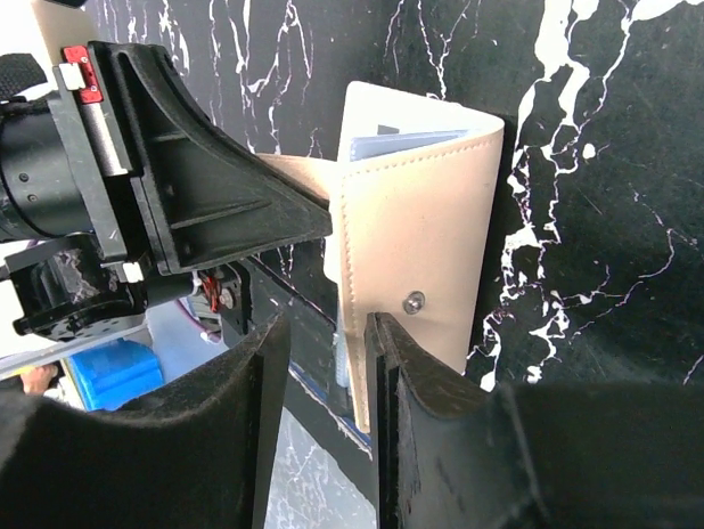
1. Would you say the surface at (443, 425) or the surface at (396, 228) is farther from the camera?
The surface at (396, 228)
2. Estimate how far from the lens the surface at (57, 151) is.
Approx. 0.186 m
3. Estimate depth: the snap stud at pixel (414, 302).
Approx. 0.164 m
4. How far is it from the snap stud at pixel (414, 302) over to the surface at (455, 70)?
Approx. 0.091 m
5. Between the surface at (197, 465) and the surface at (455, 70), what's closest to the camera?
The surface at (197, 465)
6. Quick one: depth of the surface at (589, 289)?
Approx. 0.157 m
7. Straight-line distance, the surface at (396, 228) to the surface at (197, 465)?
Approx. 0.105 m
